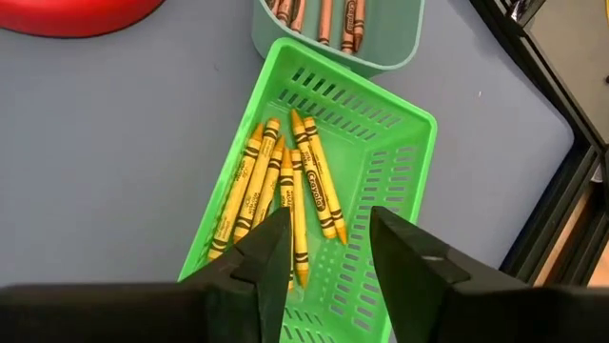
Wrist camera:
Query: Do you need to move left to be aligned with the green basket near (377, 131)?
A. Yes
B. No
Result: B
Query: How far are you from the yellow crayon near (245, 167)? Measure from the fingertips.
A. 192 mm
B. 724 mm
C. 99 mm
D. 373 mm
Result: C
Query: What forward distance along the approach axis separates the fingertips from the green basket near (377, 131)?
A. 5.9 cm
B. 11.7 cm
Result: B
